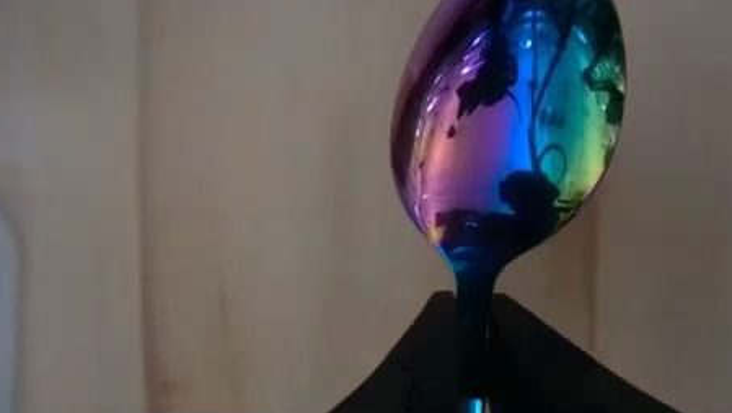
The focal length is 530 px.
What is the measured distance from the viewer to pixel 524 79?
0.303 feet

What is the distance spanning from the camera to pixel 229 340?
168mm

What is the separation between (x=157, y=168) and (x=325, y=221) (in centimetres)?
6.2

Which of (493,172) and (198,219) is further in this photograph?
(198,219)

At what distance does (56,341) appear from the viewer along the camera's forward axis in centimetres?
19.5

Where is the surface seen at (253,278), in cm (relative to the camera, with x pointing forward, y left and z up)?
(16.4, 3.3, -2.2)

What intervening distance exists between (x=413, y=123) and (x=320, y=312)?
0.242 feet

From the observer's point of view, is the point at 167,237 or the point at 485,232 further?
the point at 167,237

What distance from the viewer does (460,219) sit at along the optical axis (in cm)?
9.8

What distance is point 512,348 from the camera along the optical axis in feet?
0.25

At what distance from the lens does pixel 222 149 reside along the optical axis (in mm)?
169

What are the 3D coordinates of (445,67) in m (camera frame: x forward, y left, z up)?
(0.098, -0.015, 0.026)

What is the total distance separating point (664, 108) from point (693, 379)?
0.217 ft

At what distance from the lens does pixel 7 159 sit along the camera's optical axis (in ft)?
0.67

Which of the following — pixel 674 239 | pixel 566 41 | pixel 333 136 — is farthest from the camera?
pixel 333 136

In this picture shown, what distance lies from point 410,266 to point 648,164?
67 mm

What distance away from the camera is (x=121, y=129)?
18.5 cm

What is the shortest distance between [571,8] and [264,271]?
0.11 m

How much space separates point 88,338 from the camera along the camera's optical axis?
189mm

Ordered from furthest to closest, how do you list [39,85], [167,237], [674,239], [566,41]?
[39,85], [167,237], [674,239], [566,41]

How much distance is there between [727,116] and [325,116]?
0.343 ft

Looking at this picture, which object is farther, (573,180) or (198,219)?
(198,219)

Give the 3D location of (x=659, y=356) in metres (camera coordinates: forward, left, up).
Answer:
(0.120, -0.072, -0.037)
